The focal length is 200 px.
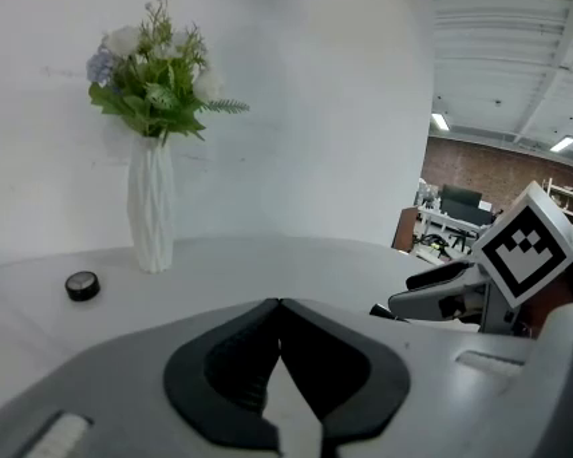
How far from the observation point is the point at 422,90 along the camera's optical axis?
38.67 inches

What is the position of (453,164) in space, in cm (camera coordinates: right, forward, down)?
(369.8, 359.9, -131.9)

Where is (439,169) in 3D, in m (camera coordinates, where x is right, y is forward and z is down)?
(3.471, 3.815, -1.245)

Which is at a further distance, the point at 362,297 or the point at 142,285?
the point at 362,297

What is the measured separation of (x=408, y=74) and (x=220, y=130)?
3.625 feet

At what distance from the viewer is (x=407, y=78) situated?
0.807 meters

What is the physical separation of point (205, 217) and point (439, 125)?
17.148 ft

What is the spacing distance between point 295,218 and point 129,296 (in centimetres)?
46.7

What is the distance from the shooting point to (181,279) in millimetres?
301

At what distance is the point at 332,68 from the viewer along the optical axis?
487 mm

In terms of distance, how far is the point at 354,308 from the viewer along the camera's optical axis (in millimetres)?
310

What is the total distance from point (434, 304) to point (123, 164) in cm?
49.4

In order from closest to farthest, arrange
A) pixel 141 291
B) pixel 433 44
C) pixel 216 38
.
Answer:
pixel 141 291, pixel 216 38, pixel 433 44

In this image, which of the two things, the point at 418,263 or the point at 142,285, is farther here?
the point at 418,263

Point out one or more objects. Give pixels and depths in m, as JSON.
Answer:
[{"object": "vase", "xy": [151, 202], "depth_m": 0.246}]

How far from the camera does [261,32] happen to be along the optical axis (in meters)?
0.324

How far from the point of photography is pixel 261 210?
52.0 centimetres

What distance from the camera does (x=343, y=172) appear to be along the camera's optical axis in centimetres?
68.8
